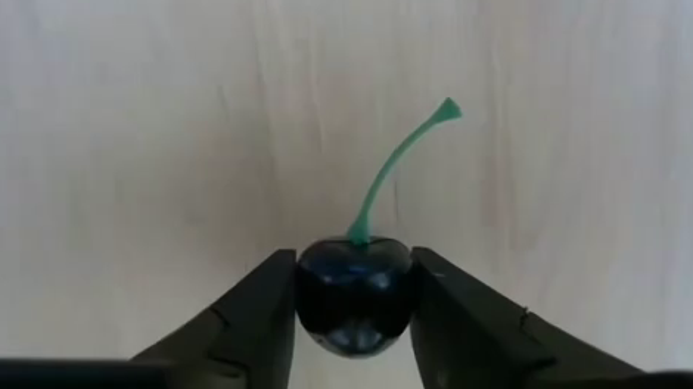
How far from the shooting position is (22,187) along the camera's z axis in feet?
0.335

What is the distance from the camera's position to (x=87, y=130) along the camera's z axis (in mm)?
101

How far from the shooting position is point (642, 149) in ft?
0.387

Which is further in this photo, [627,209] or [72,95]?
[627,209]

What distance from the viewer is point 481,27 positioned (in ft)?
0.351

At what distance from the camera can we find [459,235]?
0.117 metres

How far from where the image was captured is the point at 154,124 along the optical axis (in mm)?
103

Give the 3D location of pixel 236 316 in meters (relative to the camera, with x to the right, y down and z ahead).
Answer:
(-0.017, 0.018, 0.071)

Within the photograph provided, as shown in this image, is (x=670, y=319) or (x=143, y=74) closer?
(x=143, y=74)

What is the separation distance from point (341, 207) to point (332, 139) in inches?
0.63

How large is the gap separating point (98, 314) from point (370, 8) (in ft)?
0.313

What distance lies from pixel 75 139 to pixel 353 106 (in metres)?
0.062

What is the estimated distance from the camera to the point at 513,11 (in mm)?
107

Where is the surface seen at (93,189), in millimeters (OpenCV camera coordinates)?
(-58, -1, 104)

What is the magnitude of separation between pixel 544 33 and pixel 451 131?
2.9 cm

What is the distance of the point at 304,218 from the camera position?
0.112m
